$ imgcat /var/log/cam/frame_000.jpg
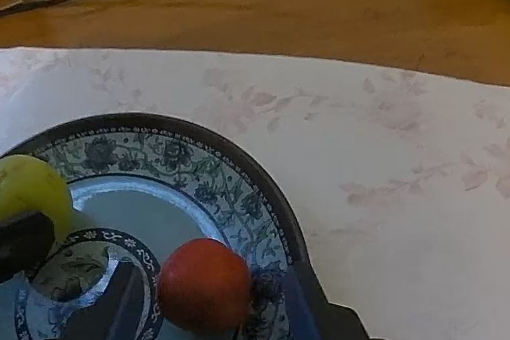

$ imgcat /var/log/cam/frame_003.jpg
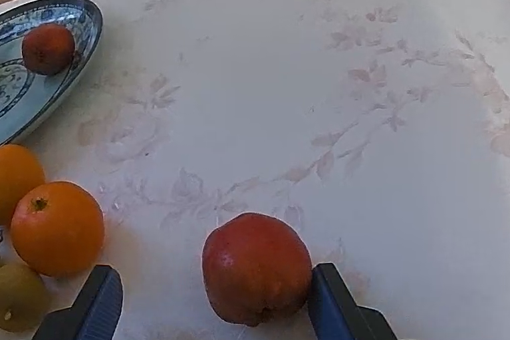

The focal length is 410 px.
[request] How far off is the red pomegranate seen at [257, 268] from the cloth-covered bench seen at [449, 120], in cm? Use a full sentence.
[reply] As the crow flies, the cloth-covered bench seen at [449, 120] to the red pomegranate seen at [257, 268] is 10.4 cm.
